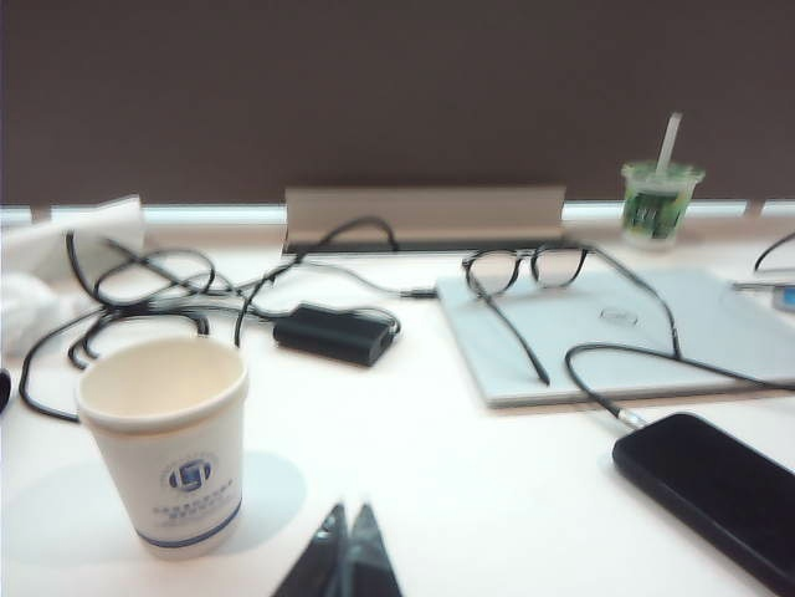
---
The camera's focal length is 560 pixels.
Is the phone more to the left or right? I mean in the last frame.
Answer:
Right
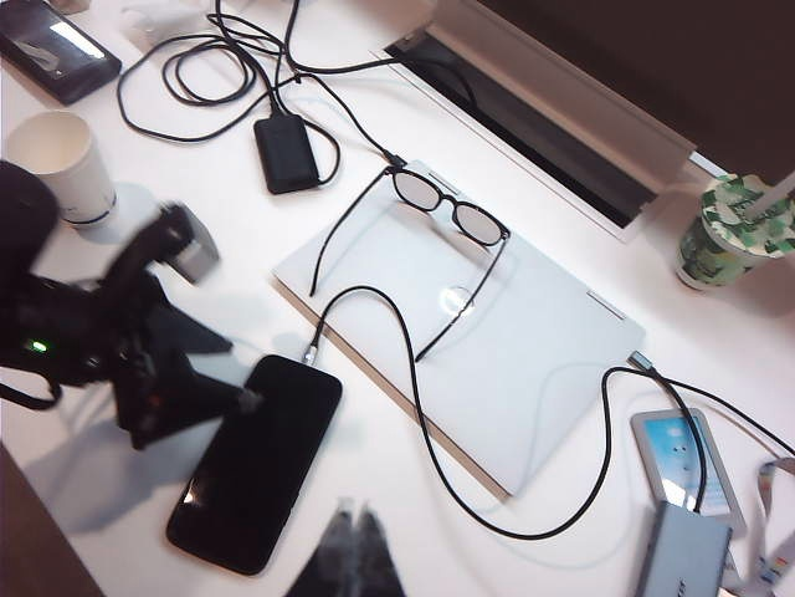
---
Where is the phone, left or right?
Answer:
Left
